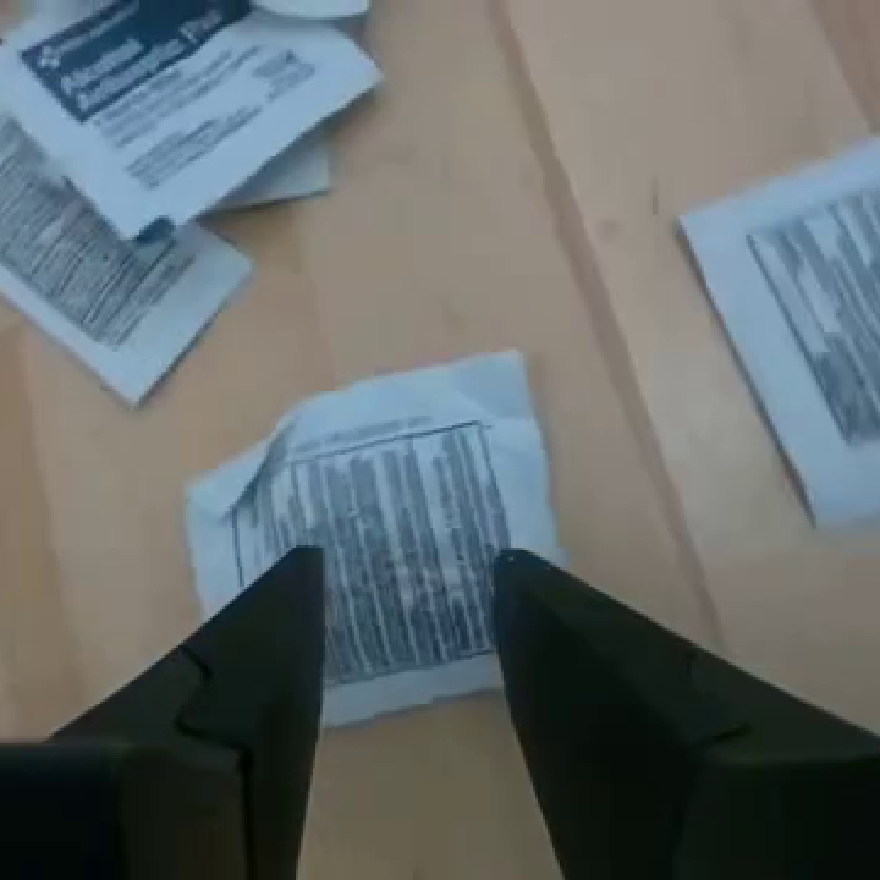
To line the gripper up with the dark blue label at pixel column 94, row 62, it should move 52 mm left and 69 mm up.
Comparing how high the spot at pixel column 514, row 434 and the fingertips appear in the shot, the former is higher.
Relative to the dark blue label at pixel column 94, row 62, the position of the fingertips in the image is lower.
